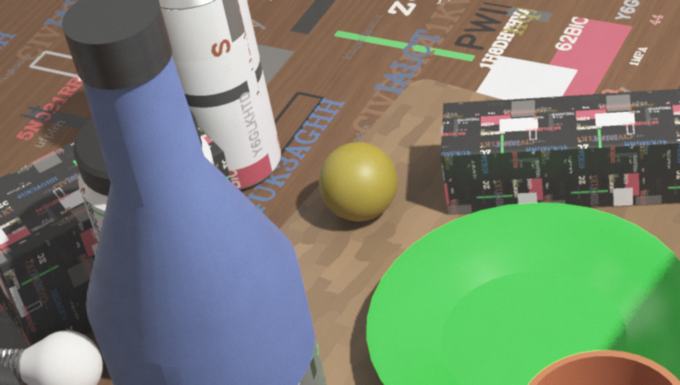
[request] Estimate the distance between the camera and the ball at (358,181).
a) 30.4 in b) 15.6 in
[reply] a) 30.4 in
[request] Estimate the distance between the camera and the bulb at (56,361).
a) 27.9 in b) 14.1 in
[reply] a) 27.9 in
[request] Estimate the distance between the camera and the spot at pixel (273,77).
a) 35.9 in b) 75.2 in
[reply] a) 35.9 in
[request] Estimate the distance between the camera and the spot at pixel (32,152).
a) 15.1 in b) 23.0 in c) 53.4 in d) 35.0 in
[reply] d) 35.0 in
